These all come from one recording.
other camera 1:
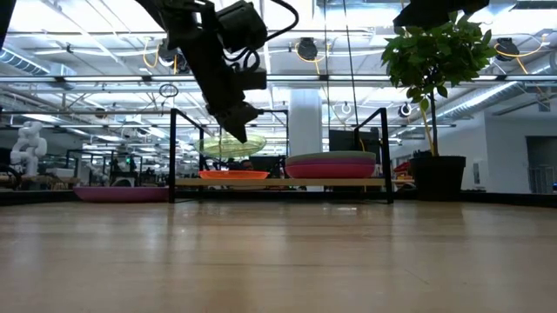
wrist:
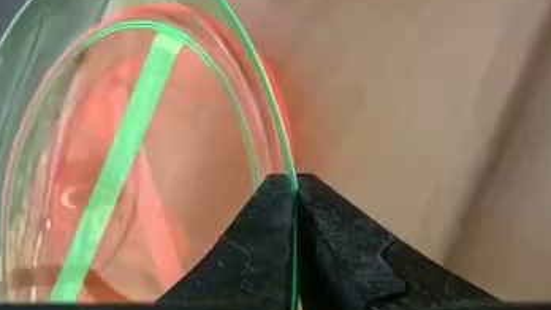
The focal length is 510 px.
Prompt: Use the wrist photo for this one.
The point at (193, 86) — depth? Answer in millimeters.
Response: The depth of the point at (193, 86) is 185 millimeters.

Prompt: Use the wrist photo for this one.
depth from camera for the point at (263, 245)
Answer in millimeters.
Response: Looking through the camera, the point at (263, 245) is about 74 millimeters away.

